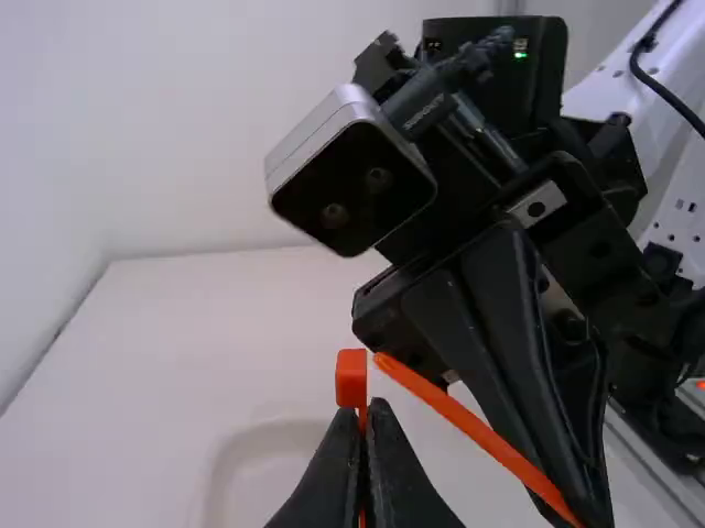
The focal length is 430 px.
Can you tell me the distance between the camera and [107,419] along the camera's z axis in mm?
488

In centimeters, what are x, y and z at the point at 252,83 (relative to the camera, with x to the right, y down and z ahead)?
(-19.6, -33.3, 76.9)

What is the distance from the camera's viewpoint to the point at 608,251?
152 millimetres

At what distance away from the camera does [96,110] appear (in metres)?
0.739

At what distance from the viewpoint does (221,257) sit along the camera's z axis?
875 mm

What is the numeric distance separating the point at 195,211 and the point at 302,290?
29.4cm

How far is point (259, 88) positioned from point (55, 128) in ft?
1.163

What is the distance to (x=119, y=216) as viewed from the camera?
2.732ft

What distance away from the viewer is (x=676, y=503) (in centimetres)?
39.2

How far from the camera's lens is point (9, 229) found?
1.873 feet

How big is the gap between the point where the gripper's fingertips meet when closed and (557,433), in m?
0.044

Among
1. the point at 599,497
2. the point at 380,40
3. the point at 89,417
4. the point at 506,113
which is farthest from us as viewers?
the point at 89,417

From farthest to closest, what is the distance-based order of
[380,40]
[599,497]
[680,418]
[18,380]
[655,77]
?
[18,380], [680,418], [655,77], [380,40], [599,497]

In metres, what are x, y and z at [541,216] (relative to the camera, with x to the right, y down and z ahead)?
(0.064, -0.018, 0.152)

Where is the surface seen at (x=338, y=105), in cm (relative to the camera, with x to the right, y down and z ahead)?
(-0.7, -4.7, 12.4)

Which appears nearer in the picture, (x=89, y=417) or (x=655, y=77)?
(x=655, y=77)

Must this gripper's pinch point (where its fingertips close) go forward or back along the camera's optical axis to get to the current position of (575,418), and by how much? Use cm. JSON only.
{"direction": "forward", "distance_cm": 2.4}

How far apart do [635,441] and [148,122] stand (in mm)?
863

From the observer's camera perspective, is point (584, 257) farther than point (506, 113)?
No

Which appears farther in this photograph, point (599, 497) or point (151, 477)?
point (151, 477)

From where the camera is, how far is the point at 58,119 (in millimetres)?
733

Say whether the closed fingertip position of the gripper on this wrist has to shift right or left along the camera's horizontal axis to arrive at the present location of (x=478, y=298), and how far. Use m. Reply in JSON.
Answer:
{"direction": "right", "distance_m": 0.035}

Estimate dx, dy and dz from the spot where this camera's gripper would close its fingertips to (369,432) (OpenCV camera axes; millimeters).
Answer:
(1, -5, -17)

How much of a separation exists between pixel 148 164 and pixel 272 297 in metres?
0.353

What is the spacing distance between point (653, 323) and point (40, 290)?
0.746 metres

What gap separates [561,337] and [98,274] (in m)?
0.873

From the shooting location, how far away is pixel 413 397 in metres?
0.521
